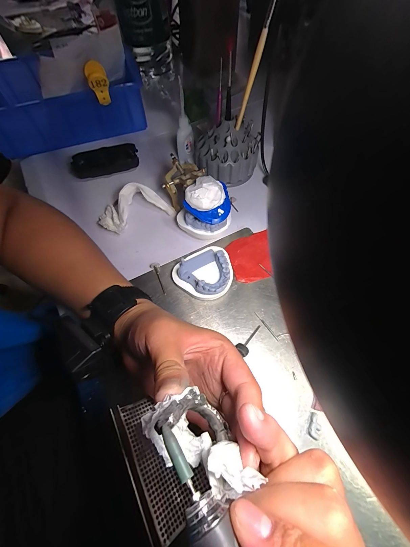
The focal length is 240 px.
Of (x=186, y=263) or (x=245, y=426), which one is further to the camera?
(x=186, y=263)

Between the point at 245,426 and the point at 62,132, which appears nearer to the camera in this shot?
the point at 245,426

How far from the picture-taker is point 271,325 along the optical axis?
0.980 feet

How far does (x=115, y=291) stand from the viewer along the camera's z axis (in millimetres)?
246

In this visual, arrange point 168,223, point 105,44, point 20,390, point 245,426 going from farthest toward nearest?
point 105,44 → point 168,223 → point 20,390 → point 245,426

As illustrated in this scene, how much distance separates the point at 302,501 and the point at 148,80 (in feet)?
2.45

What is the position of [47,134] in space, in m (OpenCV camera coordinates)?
(-0.292, -0.258, 0.446)

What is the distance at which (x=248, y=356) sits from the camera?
10.86 inches

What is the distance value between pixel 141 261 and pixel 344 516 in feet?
1.03

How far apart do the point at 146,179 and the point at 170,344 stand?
0.35 m

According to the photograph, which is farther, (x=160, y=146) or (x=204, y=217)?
(x=160, y=146)

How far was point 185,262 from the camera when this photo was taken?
321mm

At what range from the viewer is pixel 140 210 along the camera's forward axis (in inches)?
15.63

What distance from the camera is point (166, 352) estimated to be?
0.17m

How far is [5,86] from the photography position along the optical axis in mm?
496

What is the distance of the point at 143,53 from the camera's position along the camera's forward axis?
1.696 feet

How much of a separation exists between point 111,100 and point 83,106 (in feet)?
0.17

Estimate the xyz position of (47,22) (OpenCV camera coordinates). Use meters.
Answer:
(-0.555, -0.883, 0.846)

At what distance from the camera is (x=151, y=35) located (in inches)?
19.45

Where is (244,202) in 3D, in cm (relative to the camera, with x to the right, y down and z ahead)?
(9.5, -17.0, 57.4)

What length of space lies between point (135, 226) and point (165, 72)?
0.43 metres

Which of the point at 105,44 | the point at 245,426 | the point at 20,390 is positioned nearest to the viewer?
the point at 245,426

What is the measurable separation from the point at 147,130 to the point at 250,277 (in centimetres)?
39.3
